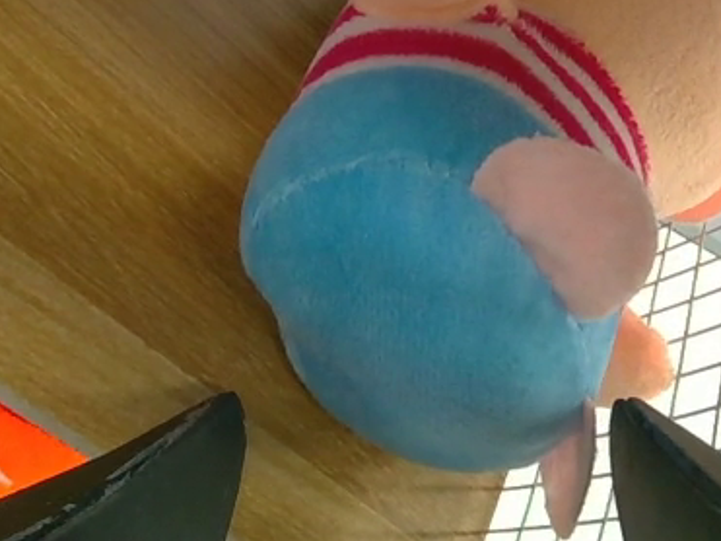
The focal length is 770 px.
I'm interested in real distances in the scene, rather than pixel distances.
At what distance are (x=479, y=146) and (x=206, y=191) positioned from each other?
8.1 centimetres

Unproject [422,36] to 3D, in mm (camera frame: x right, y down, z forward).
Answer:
(10, -37, 122)

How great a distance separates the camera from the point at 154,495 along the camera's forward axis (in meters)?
0.108

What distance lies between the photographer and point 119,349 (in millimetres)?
150

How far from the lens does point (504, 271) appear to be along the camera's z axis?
111 millimetres

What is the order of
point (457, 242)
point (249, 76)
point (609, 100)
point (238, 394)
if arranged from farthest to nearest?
point (249, 76)
point (238, 394)
point (609, 100)
point (457, 242)

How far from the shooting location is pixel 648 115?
14.4cm

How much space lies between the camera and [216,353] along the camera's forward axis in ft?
0.527

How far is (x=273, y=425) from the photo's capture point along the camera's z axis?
162 mm

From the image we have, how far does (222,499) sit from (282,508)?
0.071 feet

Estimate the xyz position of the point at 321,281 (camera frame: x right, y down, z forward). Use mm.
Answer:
(-6, 2, 125)

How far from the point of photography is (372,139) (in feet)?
0.380

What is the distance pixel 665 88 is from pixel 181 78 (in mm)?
105

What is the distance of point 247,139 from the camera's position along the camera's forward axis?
185 mm

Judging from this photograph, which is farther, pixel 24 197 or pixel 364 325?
pixel 24 197

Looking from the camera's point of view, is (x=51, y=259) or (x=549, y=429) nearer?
(x=549, y=429)

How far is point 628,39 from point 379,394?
0.078 meters

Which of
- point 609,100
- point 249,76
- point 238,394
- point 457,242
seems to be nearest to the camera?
point 457,242

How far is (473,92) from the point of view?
116 mm

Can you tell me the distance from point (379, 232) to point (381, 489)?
77 millimetres

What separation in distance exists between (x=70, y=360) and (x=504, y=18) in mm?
97

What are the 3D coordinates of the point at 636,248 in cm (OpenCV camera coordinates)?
(3.8, -0.3, 10.1)

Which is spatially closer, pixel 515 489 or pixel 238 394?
pixel 238 394
